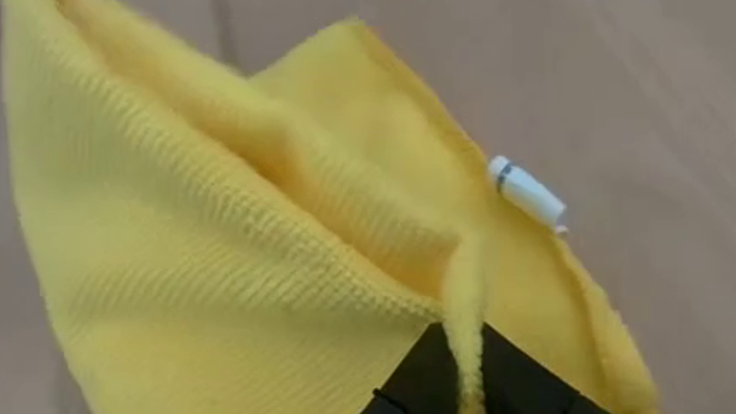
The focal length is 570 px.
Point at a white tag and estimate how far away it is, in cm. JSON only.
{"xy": [527, 193], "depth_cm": 15.0}
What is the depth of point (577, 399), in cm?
7.3
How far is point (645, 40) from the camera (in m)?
0.175
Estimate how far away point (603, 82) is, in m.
0.170
